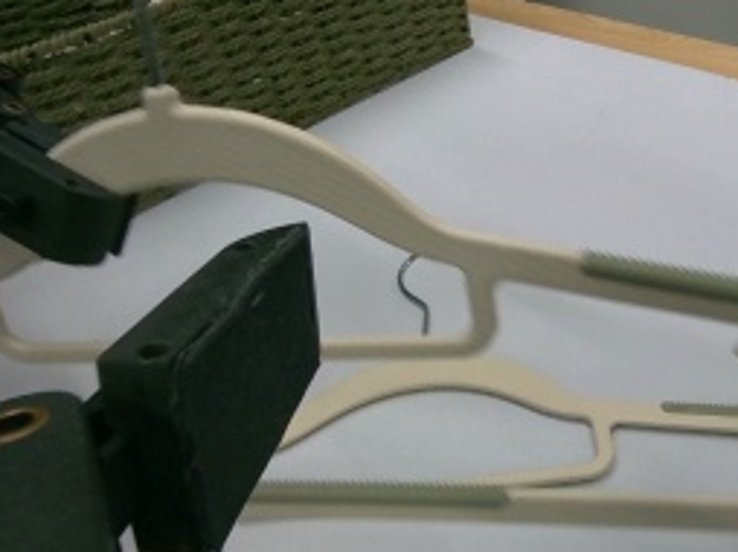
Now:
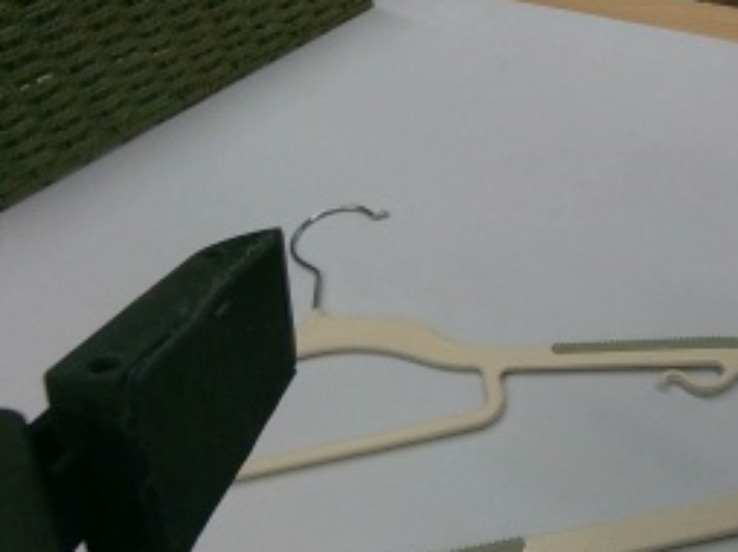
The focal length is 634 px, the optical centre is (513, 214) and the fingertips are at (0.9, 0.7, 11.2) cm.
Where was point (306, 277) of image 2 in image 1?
[415, 310]
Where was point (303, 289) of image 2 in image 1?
[412, 321]
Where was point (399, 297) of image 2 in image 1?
[505, 338]
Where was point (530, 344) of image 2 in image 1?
[639, 400]
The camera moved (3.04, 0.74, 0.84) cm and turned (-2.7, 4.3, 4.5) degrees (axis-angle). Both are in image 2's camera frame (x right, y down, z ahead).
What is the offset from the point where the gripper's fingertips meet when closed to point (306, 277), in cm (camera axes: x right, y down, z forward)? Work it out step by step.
Match in image 1: (415, 310)
Lens distortion: small
With the camera's turn undone = (415, 310) rotated by (2.7, -4.3, -4.5) degrees = (373, 290)
Shift in x = 373 − 306 = 67 px
Pixels from centre = 373 − 513 = -140 px
Depth = (focal length × move right − pixels from centre × move ahead) ÷ shift = (634 × 3.04 − (-140) × 0.84) ÷ 67 = (1927.36 − (-117.6)) ÷ 67 = 2044.96 ÷ 67 = 30.5 cm
Right of the camera = (x − centre x) × depth ÷ focal length = (306 − 513) × 30.5 ÷ 634 = -10.0 cm
Down from the camera = (y − centre y) × depth ÷ focal length = (277 − 214) × 30.5 ÷ 634 = 3.0 cm
Offset = (right, down, depth) − fingertips = (-10.0, 3.0, 30.5) − (0.9, 0.7, 11.2) = (-10.9, 2.3, 19.3) cm
Between the fingers? no
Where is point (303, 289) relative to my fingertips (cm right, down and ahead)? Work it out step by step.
Match in image 1: (412, 321)
Lens distortion: small
With the camera's turn undone = (412, 321) rotated by (2.7, -4.3, -4.5) degrees = (371, 301)
Shift in x = 371 − 303 = 68 px
Pixels from centre = 371 − 513 = -142 px
Depth = (focal length × move right − pixels from centre × move ahead) ÷ shift = (634 × 3.04 − (-142) × 0.84) ÷ 68 = (1927.36 − (-119.28)) ÷ 68 = 2046.64 ÷ 68 = 30.1 cm
Right of the camera = (x − centre x) × depth ÷ focal length = (303 − 513) × 30.1 ÷ 634 = -10.0 cm
Down from the camera = (y − centre y) × depth ÷ focal length = (289 − 214) × 30.1 ÷ 634 = 3.6 cm
Offset = (right, down, depth) − fingertips = (-10.0, 3.6, 30.1) − (0.9, 0.7, 11.2) = (-10.9, 2.9, 18.9) cm
Between the fingers? no
